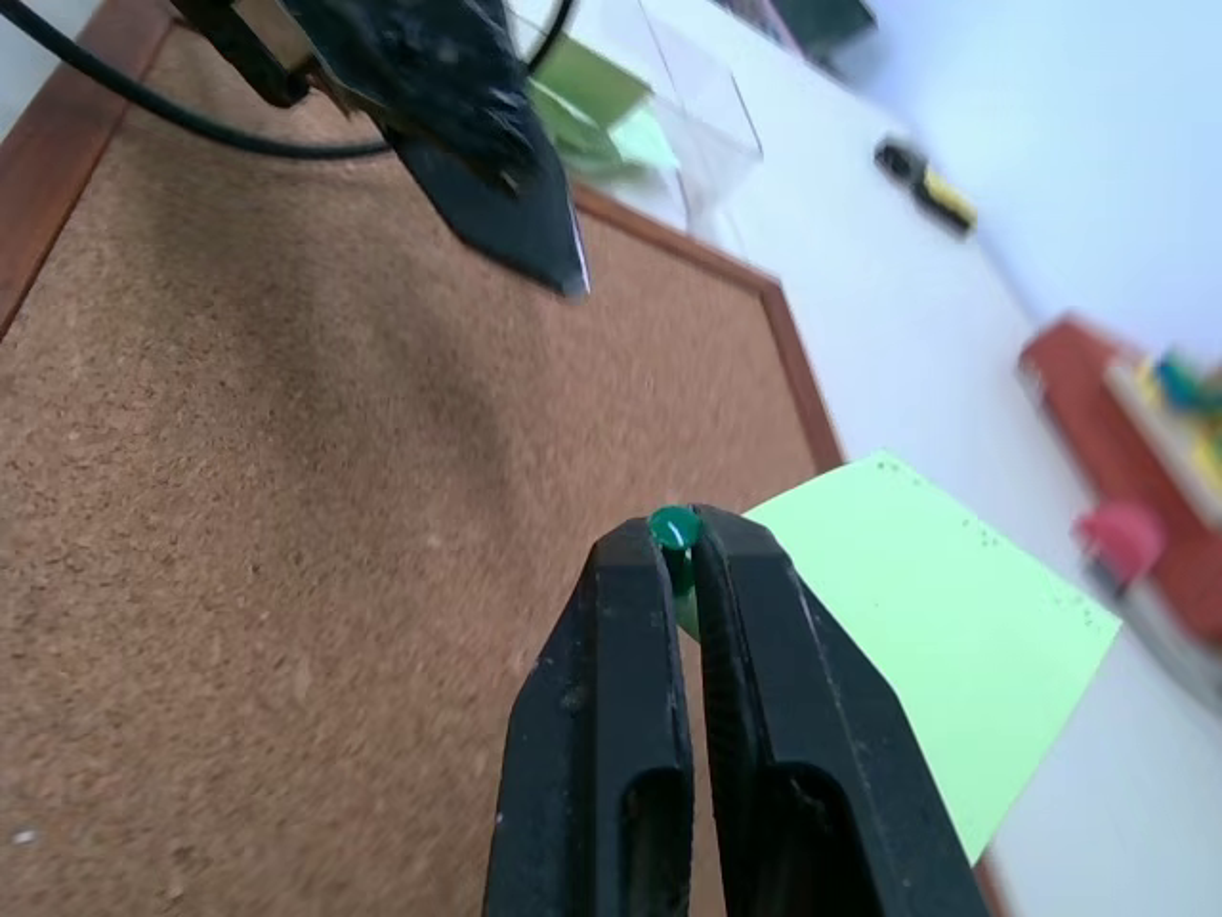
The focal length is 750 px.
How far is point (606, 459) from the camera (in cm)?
23.6
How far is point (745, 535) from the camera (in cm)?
8.8
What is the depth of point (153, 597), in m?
0.140
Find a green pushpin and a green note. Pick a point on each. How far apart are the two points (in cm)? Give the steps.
Green pushpin: pixel (673, 526), depth ≈ 9.5 cm
Green note: pixel (986, 644), depth ≈ 13.1 cm
Offset across the image ≈ 6.3 cm
Depth offset = 13.1 - 9.5 = 3.6 cm
Distance = √(offset across the image² + depth offset²) = √(6.3² + 3.6²) = 7.3 cm
